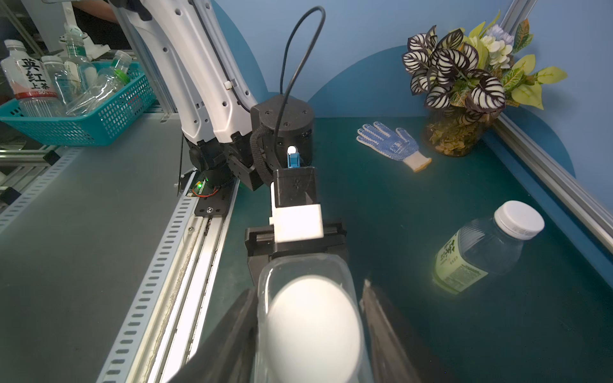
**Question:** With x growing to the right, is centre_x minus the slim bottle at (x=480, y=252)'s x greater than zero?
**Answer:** No

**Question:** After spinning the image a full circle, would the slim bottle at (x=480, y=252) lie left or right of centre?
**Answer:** Right

